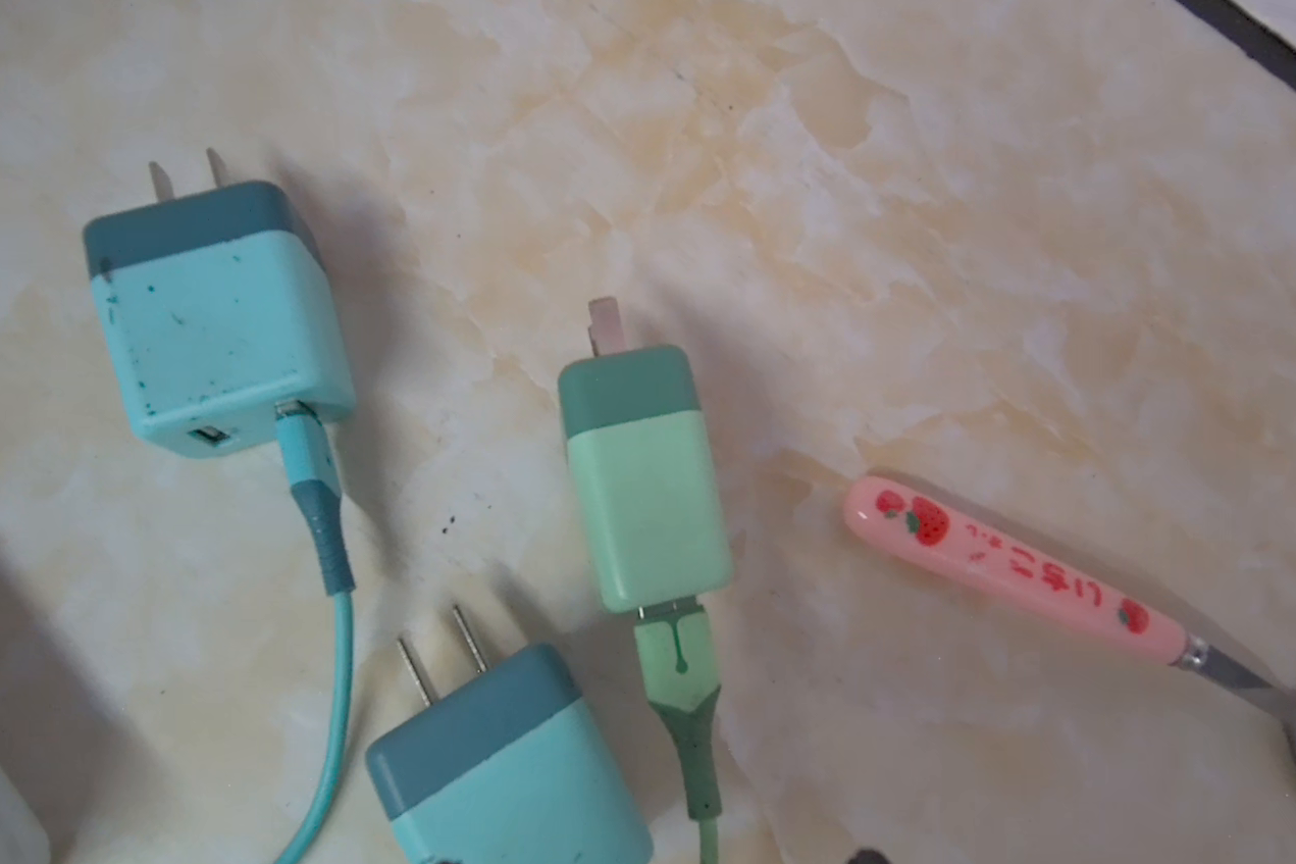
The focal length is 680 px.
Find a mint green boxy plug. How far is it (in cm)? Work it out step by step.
Location: (630, 407)
Endpoints: (618, 353), (668, 601)
Span in pixels = sqrt((668 - 618)^2 + (601 - 353)^2) = 253 px
Physical span: about 4.5 cm
Distance from the camera = focal length * physical span / span in pixels = 680 * 4.5 / 253 = 12.1 cm
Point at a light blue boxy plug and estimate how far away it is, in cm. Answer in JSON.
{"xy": [208, 280], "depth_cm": 14.0}
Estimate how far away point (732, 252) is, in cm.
18.4
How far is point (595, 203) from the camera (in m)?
0.182
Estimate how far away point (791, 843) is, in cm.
15.9
